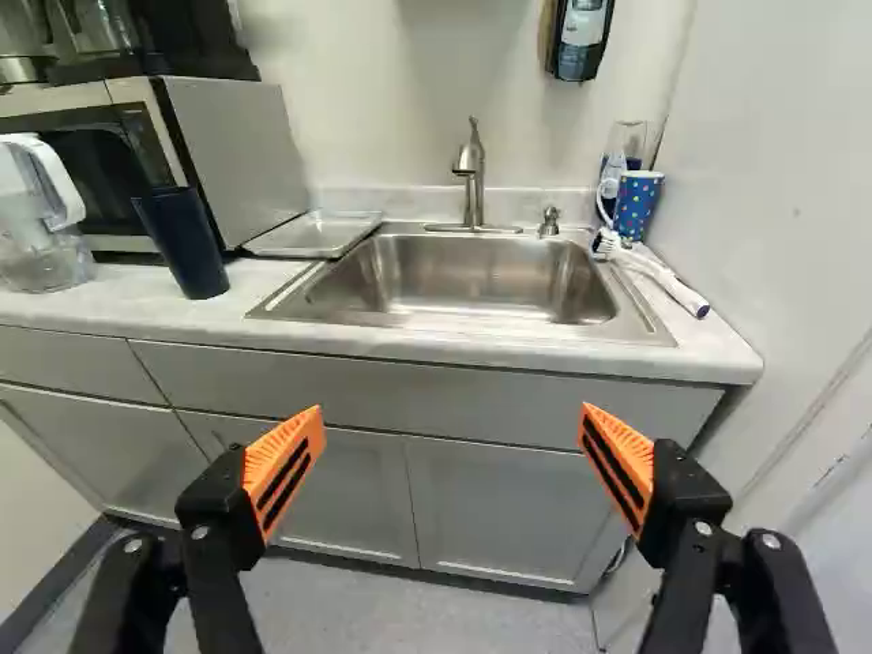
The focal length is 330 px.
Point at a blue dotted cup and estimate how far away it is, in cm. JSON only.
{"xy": [638, 206], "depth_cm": 71.7}
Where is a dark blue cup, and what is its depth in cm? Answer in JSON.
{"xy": [183, 243], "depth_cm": 50.2}
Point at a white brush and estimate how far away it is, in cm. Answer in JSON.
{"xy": [660, 277], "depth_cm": 57.2}
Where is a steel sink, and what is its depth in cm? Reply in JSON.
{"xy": [455, 279], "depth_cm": 88.6}
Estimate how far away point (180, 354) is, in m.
0.533
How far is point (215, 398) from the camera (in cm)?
58.8
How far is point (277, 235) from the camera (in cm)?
79.6
